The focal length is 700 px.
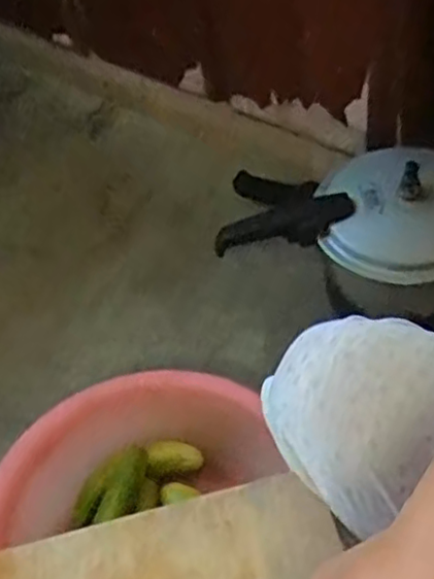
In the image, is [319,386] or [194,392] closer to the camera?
[319,386]

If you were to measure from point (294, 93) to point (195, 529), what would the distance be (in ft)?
2.57

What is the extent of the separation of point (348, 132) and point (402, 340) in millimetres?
695

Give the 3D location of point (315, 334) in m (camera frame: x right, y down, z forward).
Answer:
(0.061, 0.028, 0.422)

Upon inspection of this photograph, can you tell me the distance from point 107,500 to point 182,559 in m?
0.42

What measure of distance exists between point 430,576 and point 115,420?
651 millimetres

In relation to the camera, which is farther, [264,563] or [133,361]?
[133,361]

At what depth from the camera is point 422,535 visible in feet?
0.82

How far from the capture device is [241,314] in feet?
3.35

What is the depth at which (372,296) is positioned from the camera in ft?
3.10

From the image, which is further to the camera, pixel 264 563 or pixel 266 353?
pixel 266 353

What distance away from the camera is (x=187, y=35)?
3.791 ft

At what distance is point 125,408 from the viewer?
849mm

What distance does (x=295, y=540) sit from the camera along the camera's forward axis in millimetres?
406

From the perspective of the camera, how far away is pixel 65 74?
1.38 meters

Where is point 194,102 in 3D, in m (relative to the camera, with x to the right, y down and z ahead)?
(-0.030, -0.294, 1.202)

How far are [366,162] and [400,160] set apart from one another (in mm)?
65

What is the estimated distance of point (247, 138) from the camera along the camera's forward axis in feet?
3.94

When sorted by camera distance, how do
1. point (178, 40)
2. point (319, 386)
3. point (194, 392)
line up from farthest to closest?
point (178, 40) > point (194, 392) > point (319, 386)

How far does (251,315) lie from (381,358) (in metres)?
0.62

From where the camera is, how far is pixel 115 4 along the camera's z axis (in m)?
1.21

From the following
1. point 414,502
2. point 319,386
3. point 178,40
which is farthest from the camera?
point 178,40

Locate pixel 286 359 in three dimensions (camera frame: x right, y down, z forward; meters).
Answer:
(0.043, 0.044, 0.431)
